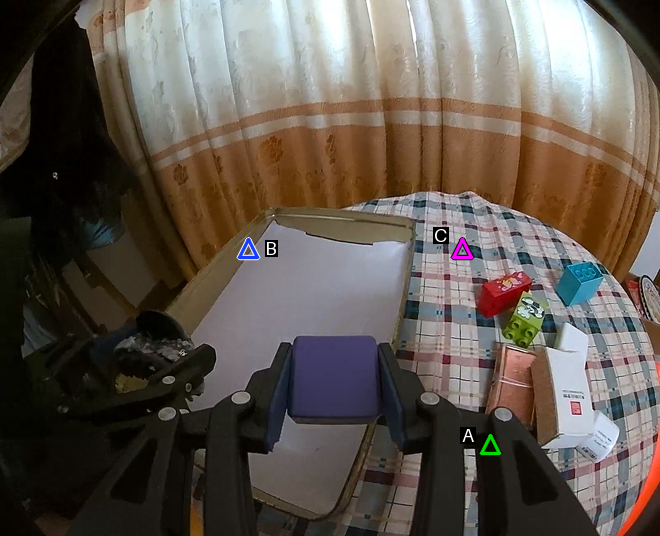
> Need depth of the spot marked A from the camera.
55 millimeters
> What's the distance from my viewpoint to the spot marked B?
305 millimeters
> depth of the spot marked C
299 millimeters
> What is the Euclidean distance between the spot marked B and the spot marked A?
309 millimeters
